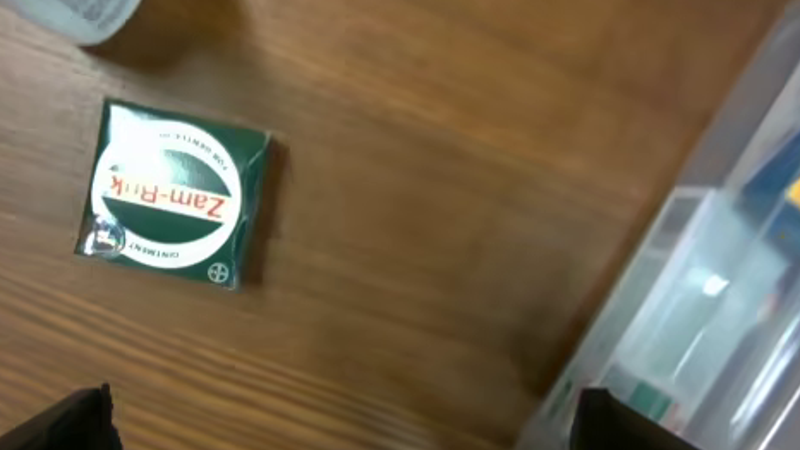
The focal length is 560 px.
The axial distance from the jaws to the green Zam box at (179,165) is 12.4 cm.
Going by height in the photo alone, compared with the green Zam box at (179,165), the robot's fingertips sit lower.
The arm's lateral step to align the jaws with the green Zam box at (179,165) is 6.2 cm to the left.
